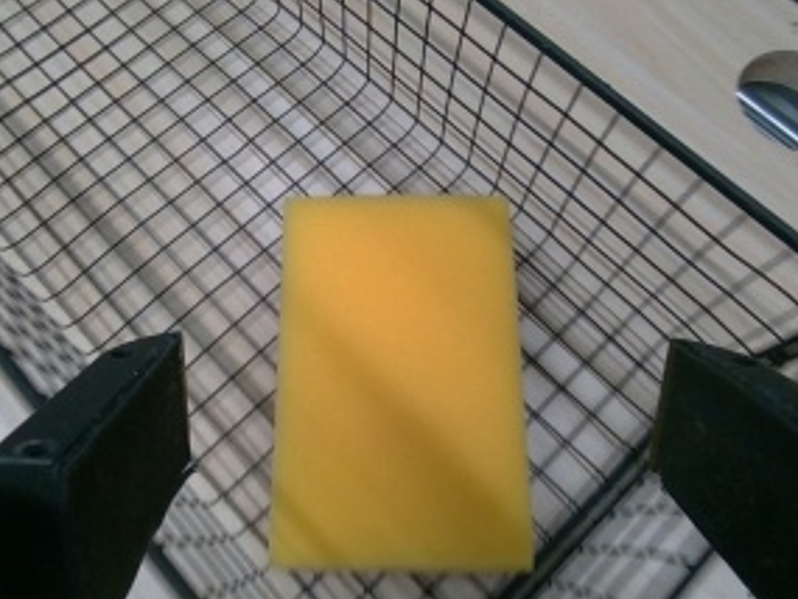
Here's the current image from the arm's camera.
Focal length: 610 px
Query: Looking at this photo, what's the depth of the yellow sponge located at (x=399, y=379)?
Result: Approximately 16.8cm.
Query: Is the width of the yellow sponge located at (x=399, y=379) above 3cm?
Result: Yes.
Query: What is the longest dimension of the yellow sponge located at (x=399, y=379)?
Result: Approximately 10.6cm.
